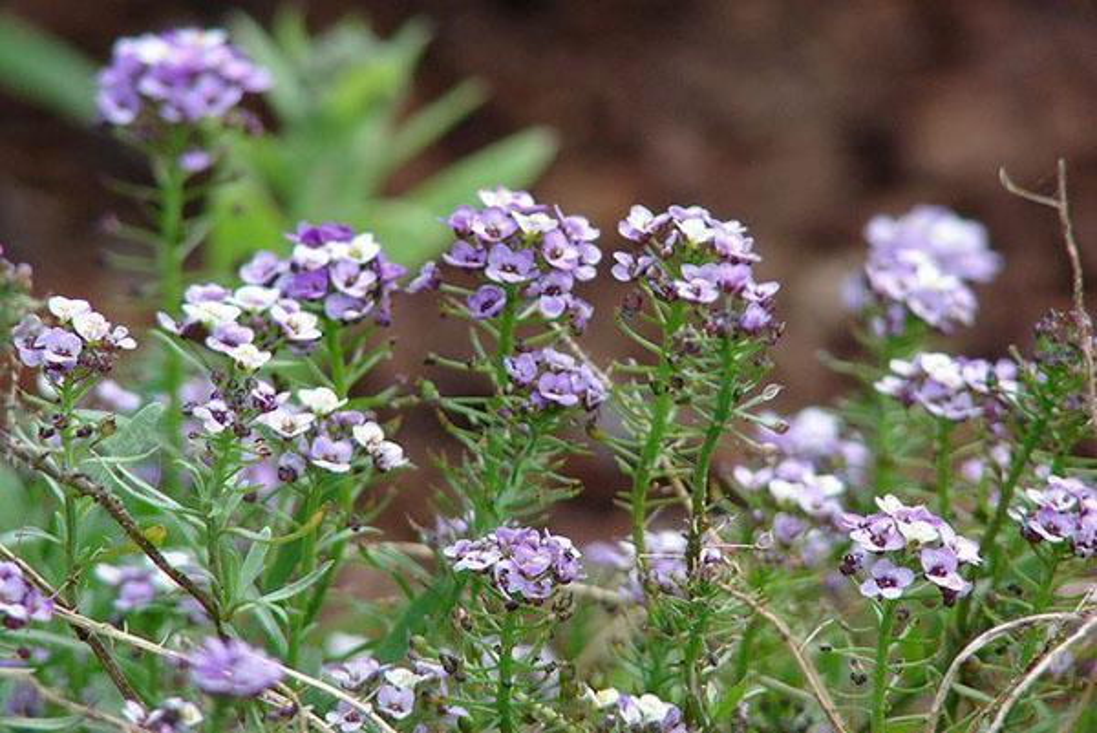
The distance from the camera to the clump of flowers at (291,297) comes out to 0.358m.
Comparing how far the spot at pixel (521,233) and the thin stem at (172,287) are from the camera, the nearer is the spot at pixel (521,233).
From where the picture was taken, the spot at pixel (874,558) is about 0.338m away.
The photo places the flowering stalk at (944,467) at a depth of 0.386m.
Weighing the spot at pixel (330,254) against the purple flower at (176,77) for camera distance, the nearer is the spot at pixel (330,254).
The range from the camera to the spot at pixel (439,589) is 0.361m.
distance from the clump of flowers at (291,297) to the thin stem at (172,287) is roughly 0.082m
